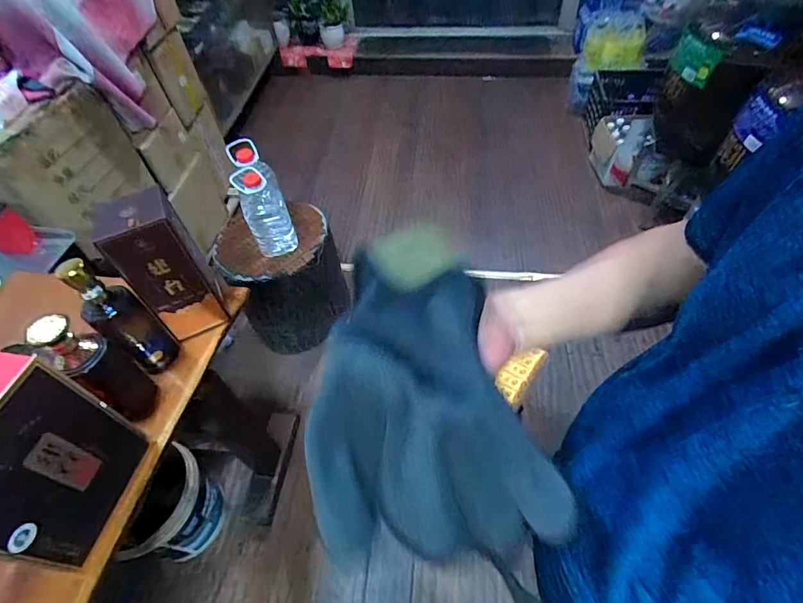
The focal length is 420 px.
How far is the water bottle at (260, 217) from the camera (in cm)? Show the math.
Edge pixels: (248, 166), (282, 255)
Real size ≈ 29.0 cm
Size in pixels = sqrt((282 - 248)^2 + (255 - 166)^2) = 95 px
Depth = focal length * real size / size in pixels = 420 * 29.0 / 95 = 128.2 cm
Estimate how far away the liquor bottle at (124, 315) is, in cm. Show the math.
Edge pixels: (63, 262), (170, 366)
Real size ≈ 25.4 cm
Size in pixels = sqrt((170 - 63)^2 + (366 - 262)^2) = 149 px
Depth = focal length * real size / size in pixels = 420 * 25.4 / 149 = 71.6 cm
